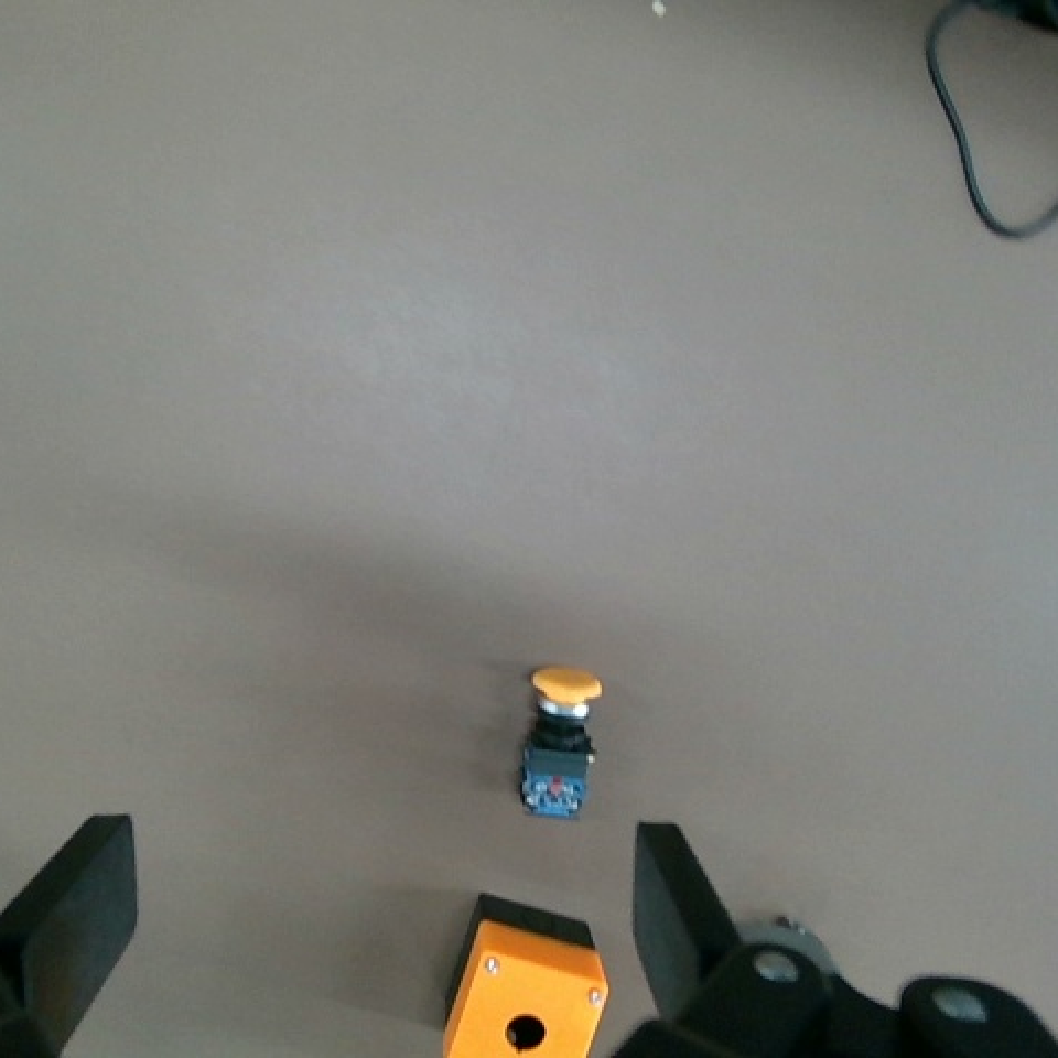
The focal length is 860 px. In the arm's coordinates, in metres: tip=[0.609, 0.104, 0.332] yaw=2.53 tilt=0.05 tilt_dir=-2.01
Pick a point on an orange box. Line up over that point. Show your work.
Orange box: pixel (527, 992)
Where the gripper would land: (429, 596)
Offset right in the picture ≈ 0.052 m
Offset up in the picture ≈ -0.209 m
Picture right, in the arm's axes = (cos(yaw), sin(yaw)) = (cos(2.53), sin(2.53)) = (-0.819, 0.574)
Picture up, in the arm's axes = (-sin(yaw), cos(yaw)) = (-0.574, -0.819)
Move = offset right × picture right + offset up × picture up = 0.052 × (-0.819, 0.574) + (-0.209) × (-0.574, -0.819) = (0.077, 0.201) m
New position = tip + move = (0.609, 0.104) + (0.077, 0.201) = (0.686, 0.305) m
Length of the move = √(0.077² + 0.201²) = 0.215 m
Lined up before moving (within 0.02 m)? 0.215 ≥ 0.02, so no
